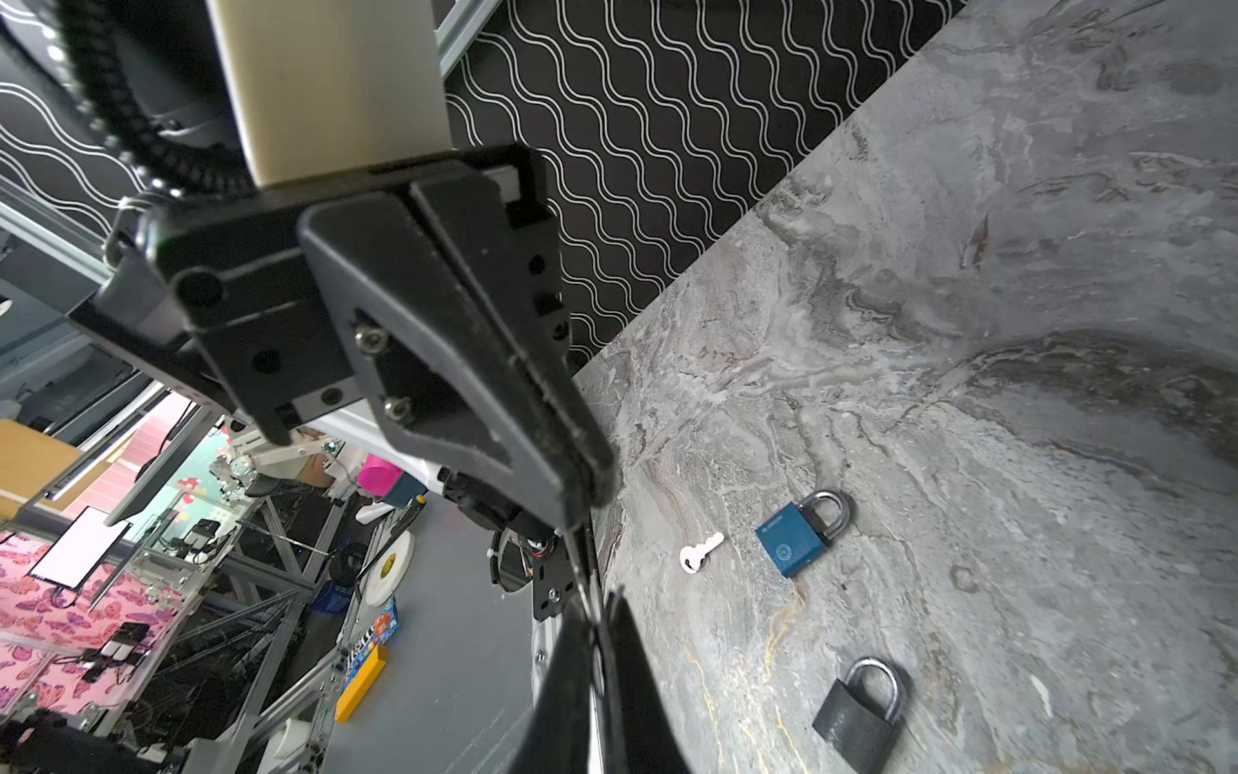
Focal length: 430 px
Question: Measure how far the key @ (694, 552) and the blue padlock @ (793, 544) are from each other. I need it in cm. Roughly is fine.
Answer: 9 cm

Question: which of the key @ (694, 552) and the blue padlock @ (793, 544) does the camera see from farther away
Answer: the key

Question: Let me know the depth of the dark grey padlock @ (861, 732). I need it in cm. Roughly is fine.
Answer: 22 cm

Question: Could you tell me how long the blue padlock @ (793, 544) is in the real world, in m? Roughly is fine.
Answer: 0.06 m

